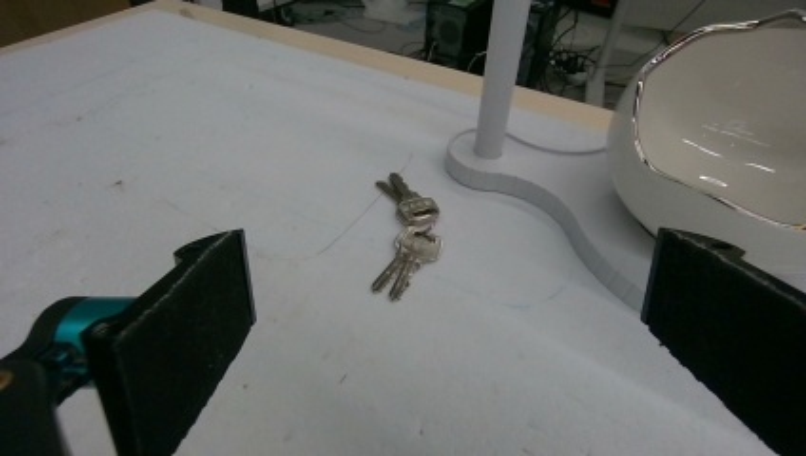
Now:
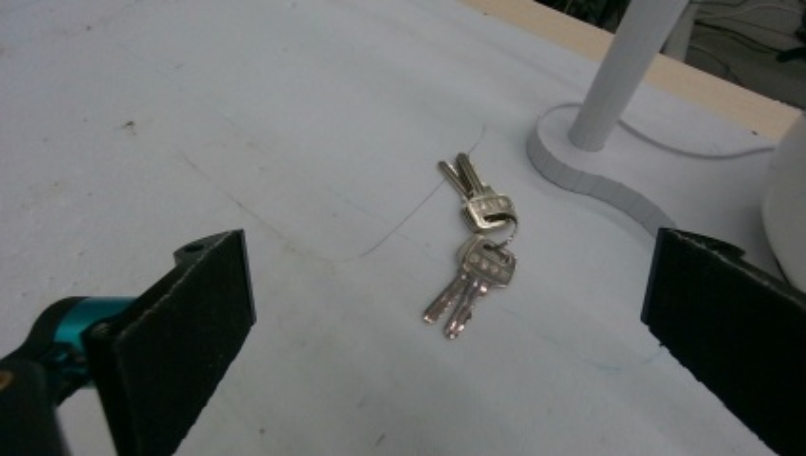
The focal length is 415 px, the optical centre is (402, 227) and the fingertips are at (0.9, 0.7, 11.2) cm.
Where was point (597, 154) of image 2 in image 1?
[498, 160]
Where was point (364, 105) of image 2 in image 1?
[313, 149]
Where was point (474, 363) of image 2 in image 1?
[414, 316]
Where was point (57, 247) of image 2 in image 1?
[61, 278]
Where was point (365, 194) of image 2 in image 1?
[319, 211]
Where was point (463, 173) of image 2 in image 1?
[395, 186]
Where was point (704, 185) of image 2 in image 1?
[582, 173]
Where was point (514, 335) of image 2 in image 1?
[444, 292]
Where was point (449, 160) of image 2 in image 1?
[385, 179]
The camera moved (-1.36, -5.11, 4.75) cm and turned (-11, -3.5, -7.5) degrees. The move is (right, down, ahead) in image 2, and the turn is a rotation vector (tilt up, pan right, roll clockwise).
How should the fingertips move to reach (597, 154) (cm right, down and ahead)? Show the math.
In image 1: (498, 160)
Lens distortion: small
Without the rotation = (498, 160) rotated by (11, 3.5, 7.5) degrees = (545, 89)
Parallax in y = 89 − 154 = -65 px
Pixels from centre = 89 − 227 = -138 px
Depth = (focal length × move down − pixels from centre × move ahead) ÷ parallax = (415 × (-5.11) − (-138) × 4.75) ÷ (-65) = (-2120.65 − (-655.5)) ÷ (-65) = -1465.15 ÷ (-65) = 22.5 cm
Right of the camera = (x − centre x) × depth ÷ focal length = (597 − 402) × 22.5 ÷ 415 = 10.6 cm
Down from the camera = (y − centre y) × depth ÷ focal length = (154 − 227) × 22.5 ÷ 415 = -4.0 cm
Offset = (right, down, depth) − fingertips = (10.6, -4.0, 22.5) − (0.9, 0.7, 11.2) = (9.7, -4.7, 11.3) cm
If I closed now, would that point be between the fingertips? no
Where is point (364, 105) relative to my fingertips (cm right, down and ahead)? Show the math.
In image 1: (313, 149)
Lens distortion: small
Without the rotation = (313, 149) rotated by (11, 3.5, 7.5) degrees = (352, 54)
Parallax in y = 54 − 105 = -51 px
Pixels from centre = 54 − 227 = -173 px
Depth = (focal length × move down − pixels from centre × move ahead) ÷ parallax = (415 × (-5.11) − (-173) × 4.75) ÷ (-51) = (-2120.65 − (-821.75)) ÷ (-51) = -1298.9 ÷ (-51) = 25.5 cm
Right of the camera = (x − centre x) × depth ÷ focal length = (364 − 402) × 25.5 ÷ 415 = -2.3 cm
Down from the camera = (y − centre y) × depth ÷ focal length = (105 − 227) × 25.5 ÷ 415 = -7.5 cm
Offset = (right, down, depth) − fingertips = (-2.3, -7.5, 25.5) − (0.9, 0.7, 11.2) = (-3.2, -8.2, 14.3) cm
If I closed now, would that point be between the fingertips? no
